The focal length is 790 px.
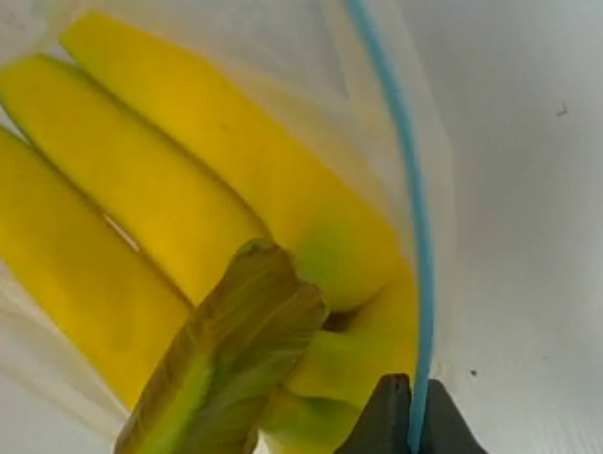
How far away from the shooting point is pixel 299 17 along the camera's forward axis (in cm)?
34.8

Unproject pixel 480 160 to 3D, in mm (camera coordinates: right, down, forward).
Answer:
(79, -29, 342)

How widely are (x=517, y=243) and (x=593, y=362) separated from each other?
2.47 inches

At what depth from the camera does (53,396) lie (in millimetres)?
391

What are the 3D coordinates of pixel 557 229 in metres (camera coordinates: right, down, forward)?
(0.111, 0.001, 0.334)

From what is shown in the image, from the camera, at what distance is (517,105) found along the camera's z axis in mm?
337

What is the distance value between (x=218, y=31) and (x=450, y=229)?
0.129 metres

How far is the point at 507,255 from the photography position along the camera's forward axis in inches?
13.38

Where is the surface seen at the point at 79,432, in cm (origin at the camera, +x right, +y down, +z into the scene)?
(-10.6, 10.0, 39.3)

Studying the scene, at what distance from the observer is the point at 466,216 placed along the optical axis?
0.344 metres

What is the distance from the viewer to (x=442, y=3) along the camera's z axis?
34.5 centimetres

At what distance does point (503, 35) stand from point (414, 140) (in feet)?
0.192

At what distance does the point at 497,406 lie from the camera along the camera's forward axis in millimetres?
343

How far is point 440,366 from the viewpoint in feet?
1.146

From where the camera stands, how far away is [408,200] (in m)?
0.351
